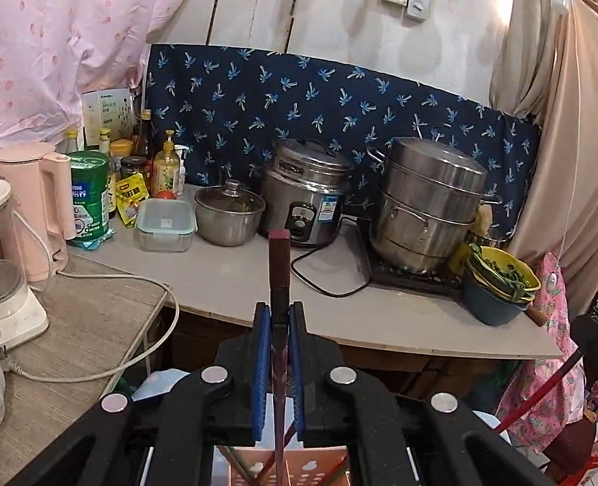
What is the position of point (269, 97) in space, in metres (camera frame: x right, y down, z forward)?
(-0.092, -0.468, 0.975)

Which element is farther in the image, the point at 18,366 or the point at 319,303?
the point at 319,303

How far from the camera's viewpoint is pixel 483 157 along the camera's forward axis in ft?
3.342

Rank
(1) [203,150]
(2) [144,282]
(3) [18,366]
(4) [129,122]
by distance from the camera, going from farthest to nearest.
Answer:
1. (1) [203,150]
2. (4) [129,122]
3. (2) [144,282]
4. (3) [18,366]

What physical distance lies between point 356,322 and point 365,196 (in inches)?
23.32

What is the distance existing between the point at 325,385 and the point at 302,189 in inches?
29.91

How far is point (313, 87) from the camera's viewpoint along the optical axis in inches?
37.44

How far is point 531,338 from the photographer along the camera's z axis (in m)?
0.734

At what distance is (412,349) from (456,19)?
1.141 m

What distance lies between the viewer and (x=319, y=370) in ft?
0.275

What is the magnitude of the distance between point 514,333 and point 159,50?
141.5 cm

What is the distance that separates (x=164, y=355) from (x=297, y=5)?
47.27 inches

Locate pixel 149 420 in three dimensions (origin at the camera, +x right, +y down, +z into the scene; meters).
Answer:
(-0.035, 0.043, 0.063)

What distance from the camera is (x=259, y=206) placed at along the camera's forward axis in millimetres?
843

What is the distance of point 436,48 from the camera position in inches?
38.20

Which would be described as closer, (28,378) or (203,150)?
(28,378)

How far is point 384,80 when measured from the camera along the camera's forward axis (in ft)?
3.046

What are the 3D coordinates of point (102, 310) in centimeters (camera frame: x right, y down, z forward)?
(-33.7, 12.1, 48.4)

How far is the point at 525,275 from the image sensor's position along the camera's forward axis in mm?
763

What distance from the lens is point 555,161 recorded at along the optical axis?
2.862 ft

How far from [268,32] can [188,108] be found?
38.9cm

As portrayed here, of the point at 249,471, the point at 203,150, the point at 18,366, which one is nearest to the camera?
the point at 249,471

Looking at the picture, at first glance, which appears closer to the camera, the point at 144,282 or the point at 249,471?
the point at 249,471
